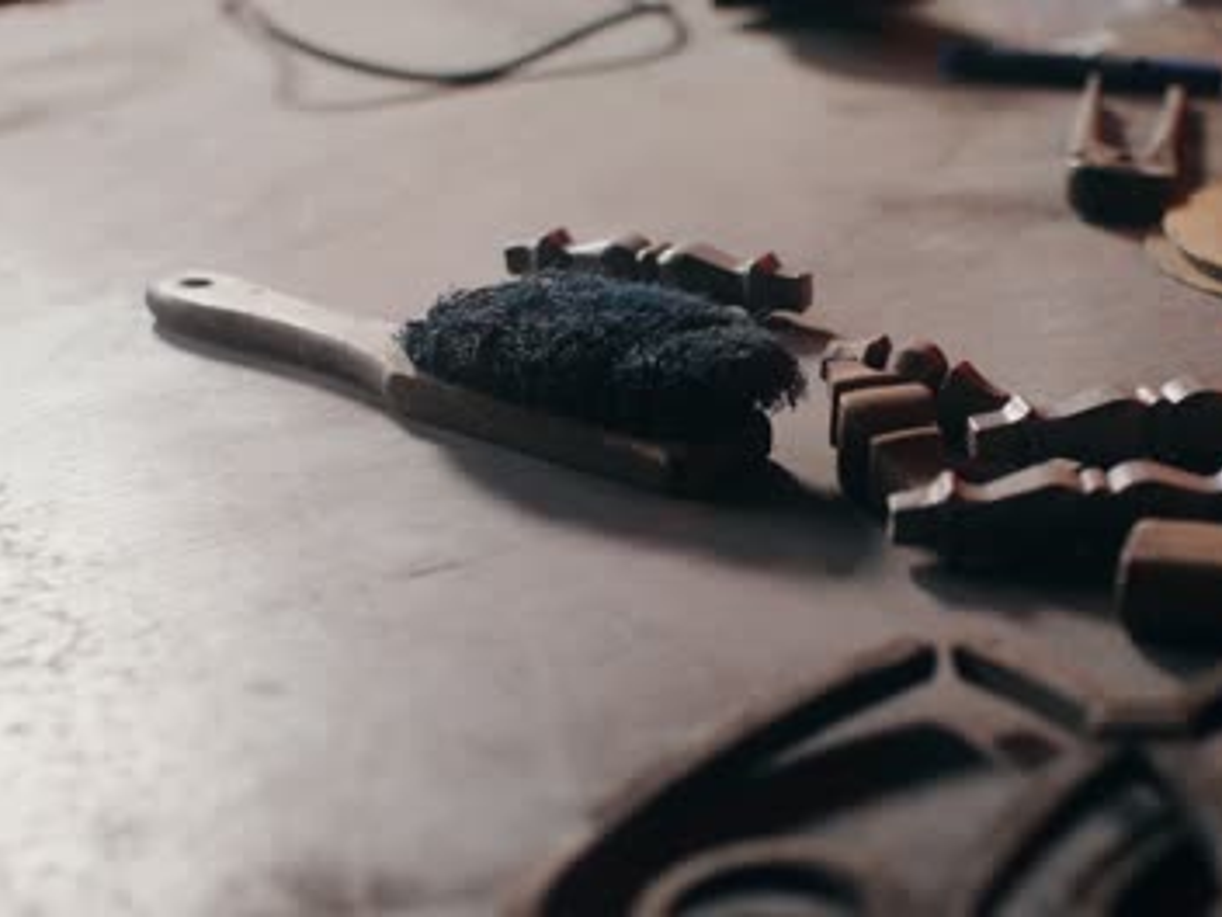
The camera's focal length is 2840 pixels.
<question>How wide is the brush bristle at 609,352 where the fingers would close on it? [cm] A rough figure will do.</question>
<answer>Best guess: 5 centimetres.</answer>
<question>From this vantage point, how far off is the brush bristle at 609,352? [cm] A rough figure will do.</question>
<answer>98 centimetres, roughly.</answer>
